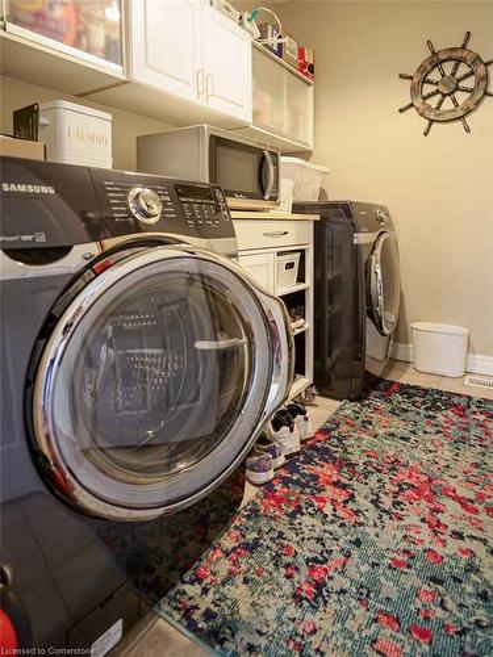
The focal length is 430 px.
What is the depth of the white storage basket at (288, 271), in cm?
218.5
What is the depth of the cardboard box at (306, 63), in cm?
302.1
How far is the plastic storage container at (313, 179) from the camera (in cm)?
268.4
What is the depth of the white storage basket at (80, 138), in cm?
131.9
